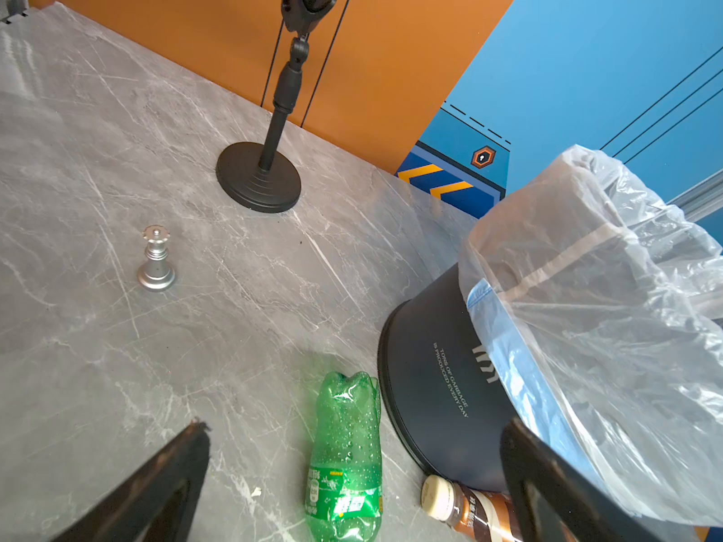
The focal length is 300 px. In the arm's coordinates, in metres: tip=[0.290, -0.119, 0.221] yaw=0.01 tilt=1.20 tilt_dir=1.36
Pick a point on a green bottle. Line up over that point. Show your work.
Green bottle: pixel (344, 478)
Spot straight below the gripper: (222, 495)
Error right in the image ≈ 0.076 m
Error up in the image ≈ 0.007 m
Image right, in the arm's axes = (cos(yaw), sin(yaw)) = (cos(0.01), sin(0.01)) = (1.000, 0.010)
Image up, in the arm's axes = (-sin(yaw), cos(yaw)) = (-0.010, 1.000)
Move = error right · image right + error up · image up = 0.076 · (1.000, 0.010) + 0.007 · (-0.010, 1.000) = (0.076, 0.008) m
Target = tip + move = (0.290, -0.119) + (0.076, 0.008) = (0.366, -0.111) m
Length of the move = √(0.076² + 0.008²) = 0.076 m
Lined up to begin with (within 0.02 m)? 0.076 ≥ 0.02, so no
